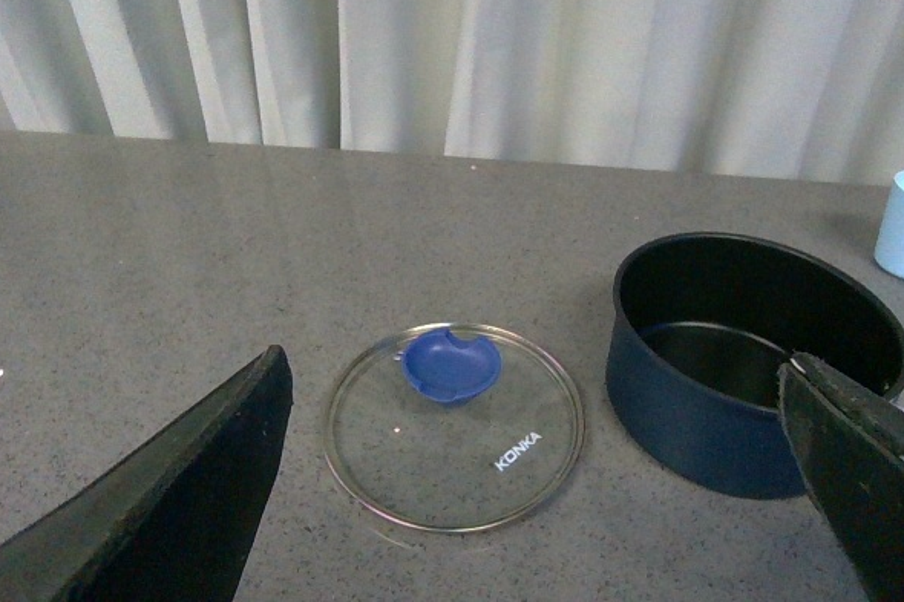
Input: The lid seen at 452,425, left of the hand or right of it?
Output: left
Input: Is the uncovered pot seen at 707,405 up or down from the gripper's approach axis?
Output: down
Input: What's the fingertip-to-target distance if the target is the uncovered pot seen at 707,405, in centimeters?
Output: ~25.6 cm
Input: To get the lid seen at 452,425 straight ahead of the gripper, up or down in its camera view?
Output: down
